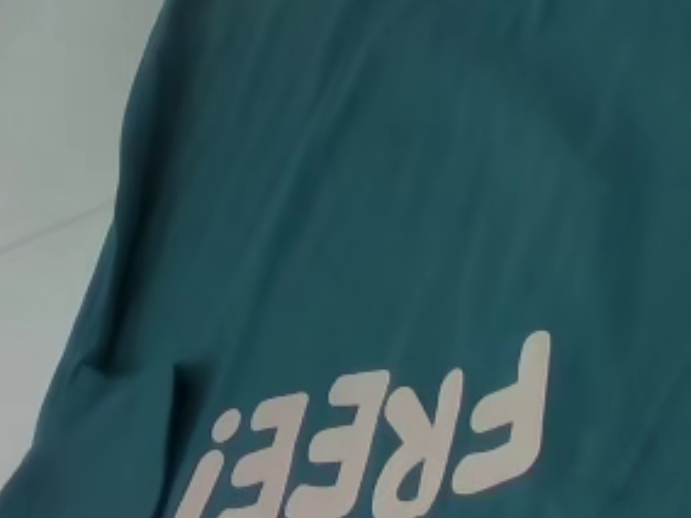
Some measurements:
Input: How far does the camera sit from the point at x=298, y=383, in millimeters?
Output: 521 mm.
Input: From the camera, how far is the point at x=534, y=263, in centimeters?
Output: 45.1 cm.
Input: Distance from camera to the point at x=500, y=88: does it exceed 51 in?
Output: No.
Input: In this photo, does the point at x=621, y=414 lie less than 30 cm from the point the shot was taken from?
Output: No.
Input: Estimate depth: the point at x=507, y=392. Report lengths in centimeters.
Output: 43.1 cm.
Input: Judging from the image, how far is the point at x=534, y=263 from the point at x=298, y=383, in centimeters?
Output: 11.0 cm.
